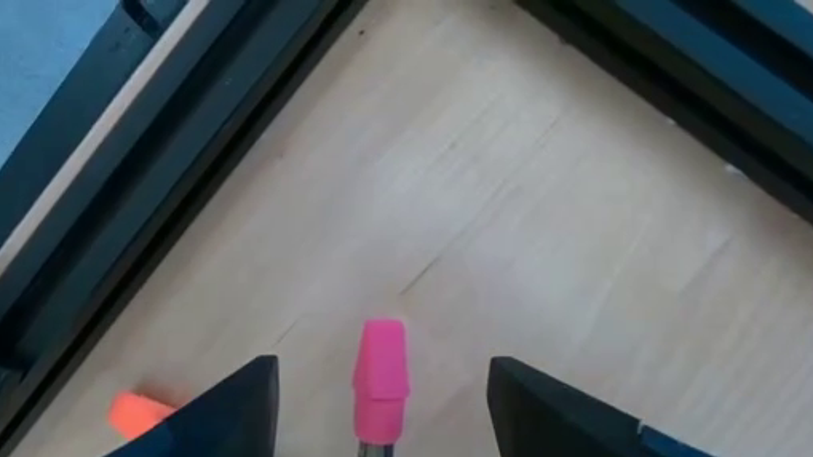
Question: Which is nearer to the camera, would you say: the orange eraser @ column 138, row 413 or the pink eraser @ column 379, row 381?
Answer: It looks like the pink eraser is nearer.

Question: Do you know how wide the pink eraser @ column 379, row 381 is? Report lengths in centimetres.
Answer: Probably around 1.2cm.

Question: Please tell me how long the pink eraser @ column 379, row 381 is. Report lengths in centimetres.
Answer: Somewhere around 2.6cm.

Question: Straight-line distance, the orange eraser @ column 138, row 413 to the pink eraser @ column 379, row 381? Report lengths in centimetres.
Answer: I'd say 6.3cm.

